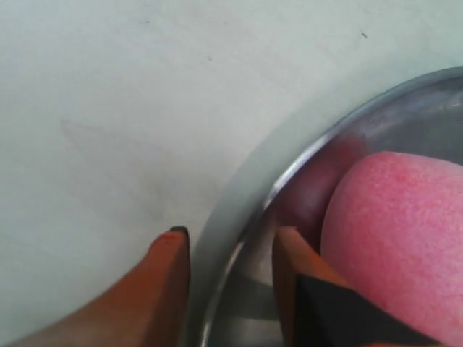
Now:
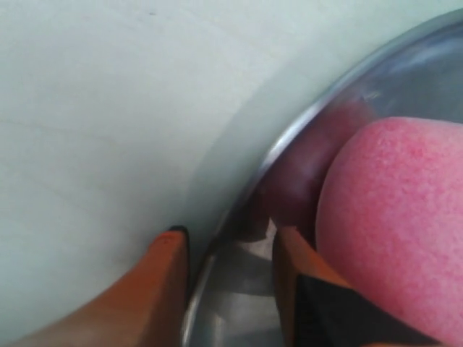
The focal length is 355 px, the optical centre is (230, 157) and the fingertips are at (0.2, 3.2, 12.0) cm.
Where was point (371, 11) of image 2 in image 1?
[376, 66]
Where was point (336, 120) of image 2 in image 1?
[341, 151]
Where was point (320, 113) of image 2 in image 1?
[328, 144]
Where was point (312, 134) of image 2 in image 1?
[320, 161]
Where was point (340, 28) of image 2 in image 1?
[351, 77]
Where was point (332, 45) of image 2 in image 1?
[343, 90]
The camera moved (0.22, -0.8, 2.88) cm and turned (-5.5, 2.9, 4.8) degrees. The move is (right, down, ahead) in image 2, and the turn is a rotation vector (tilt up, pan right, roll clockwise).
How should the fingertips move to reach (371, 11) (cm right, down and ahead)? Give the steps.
Match in image 1: (376, 66)
Lens distortion: small
With the camera's turn undone = (376, 66) rotated by (5.5, -2.9, -4.8) degrees = (350, 19)
Disparity in x = 350 − 371 = -21 px
Pixels from centre = 350 − 230 = 120 px
Depth = (focal length × move right − pixels from centre × move ahead) / disparity = (355 × 0.22 − 120 × 2.88) / (-21) = (78.1 − 345.6) / (-21) = -267.5 / (-21) = 12.7 cm
Right of the camera = (x − centre x) × depth / focal length = (371 − 230) × 12.7 / 355 = 5.0 cm
Down from the camera = (y − centre y) × depth / focal length = (11 − 157) × 12.7 / 355 = -5.2 cm
Offset = (right, down, depth) − fingertips = (5.0, -5.2, 12.7) − (0.2, 3.2, 12.0) = (4.8, -8.4, 0.7) cm
Between the fingers? no
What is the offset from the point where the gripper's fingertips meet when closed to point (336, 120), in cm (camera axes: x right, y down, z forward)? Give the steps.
Match in image 1: (341, 151)
Lens distortion: small
With the camera's turn undone = (341, 151) rotated by (5.5, -2.9, -4.8) degrees = (320, 109)
Disparity in x = 320 − 336 = -16 px
Pixels from centre = 320 − 230 = 90 px
Depth = (focal length × move right − pixels from centre × move ahead) / disparity = (355 × 0.22 − 90 × 2.88) / (-16) = (78.1 − 259.2) / (-16) = -181.1 / (-16) = 11.3 cm
Right of the camera = (x − centre x) × depth / focal length = (336 − 230) × 11.3 / 355 = 3.4 cm
Down from the camera = (y − centre y) × depth / focal length = (120 − 157) × 11.3 / 355 = -1.2 cm
Offset = (right, down, depth) − fingertips = (3.4, -1.2, 11.3) − (0.2, 3.2, 12.0) = (3.2, -4.4, -0.7) cm
Between the fingers? no
